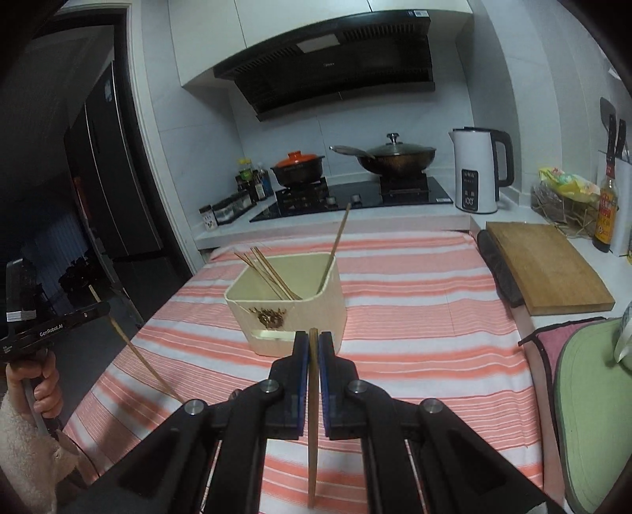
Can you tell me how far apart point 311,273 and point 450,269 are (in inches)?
12.00

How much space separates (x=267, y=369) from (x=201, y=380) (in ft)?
0.424

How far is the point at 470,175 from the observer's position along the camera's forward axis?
1.691 ft

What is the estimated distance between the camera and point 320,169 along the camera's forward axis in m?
0.964

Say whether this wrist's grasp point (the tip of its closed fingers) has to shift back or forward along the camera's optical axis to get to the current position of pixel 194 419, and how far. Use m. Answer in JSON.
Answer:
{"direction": "back", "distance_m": 0.077}

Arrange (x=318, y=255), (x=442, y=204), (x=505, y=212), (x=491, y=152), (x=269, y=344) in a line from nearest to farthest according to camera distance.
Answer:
(x=269, y=344) → (x=318, y=255) → (x=491, y=152) → (x=505, y=212) → (x=442, y=204)

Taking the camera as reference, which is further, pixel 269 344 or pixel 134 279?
pixel 134 279

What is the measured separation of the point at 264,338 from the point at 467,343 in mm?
316

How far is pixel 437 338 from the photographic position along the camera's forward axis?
1.096ft

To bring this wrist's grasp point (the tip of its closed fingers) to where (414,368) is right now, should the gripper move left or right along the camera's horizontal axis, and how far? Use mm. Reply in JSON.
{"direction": "right", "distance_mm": 145}

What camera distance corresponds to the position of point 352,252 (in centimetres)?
63.3

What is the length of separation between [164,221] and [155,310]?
32.12 inches

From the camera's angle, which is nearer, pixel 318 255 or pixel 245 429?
pixel 245 429

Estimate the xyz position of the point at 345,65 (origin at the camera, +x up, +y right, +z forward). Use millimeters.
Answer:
(871, 138, 733)

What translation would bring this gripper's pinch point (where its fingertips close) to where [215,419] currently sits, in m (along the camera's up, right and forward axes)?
(-0.006, -0.029, -0.072)

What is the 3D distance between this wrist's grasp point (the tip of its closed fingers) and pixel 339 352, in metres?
0.265

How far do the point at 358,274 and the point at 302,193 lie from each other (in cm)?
57.0

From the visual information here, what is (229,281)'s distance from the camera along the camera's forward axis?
2.165 feet

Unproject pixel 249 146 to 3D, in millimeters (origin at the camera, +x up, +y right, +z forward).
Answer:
(735, -365, 1235)

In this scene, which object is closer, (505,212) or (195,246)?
(505,212)

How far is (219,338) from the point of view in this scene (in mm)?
461

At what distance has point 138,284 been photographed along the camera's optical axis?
1266mm

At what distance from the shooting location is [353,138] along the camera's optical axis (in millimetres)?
1065

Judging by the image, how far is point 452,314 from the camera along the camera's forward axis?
36.3 centimetres

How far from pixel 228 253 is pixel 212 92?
36.77 inches

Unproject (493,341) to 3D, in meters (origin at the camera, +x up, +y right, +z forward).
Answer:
(-0.104, 0.276, 0.282)

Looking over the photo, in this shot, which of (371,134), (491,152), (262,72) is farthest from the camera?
(371,134)
